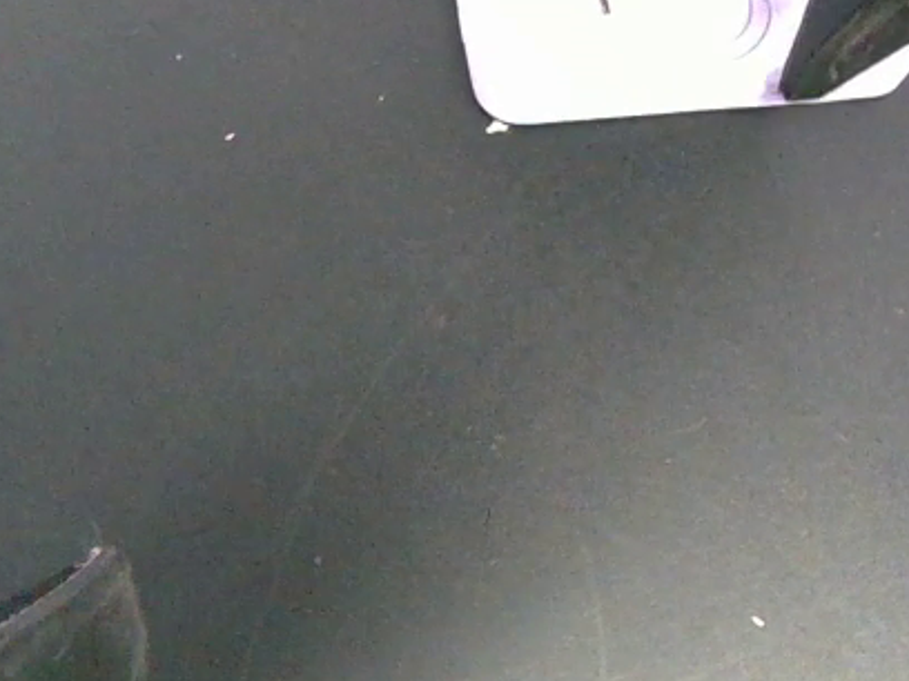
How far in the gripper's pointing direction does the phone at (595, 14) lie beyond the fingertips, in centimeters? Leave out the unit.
23.2
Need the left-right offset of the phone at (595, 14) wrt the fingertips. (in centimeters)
1.5 right
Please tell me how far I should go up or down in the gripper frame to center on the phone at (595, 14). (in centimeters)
3.4 up
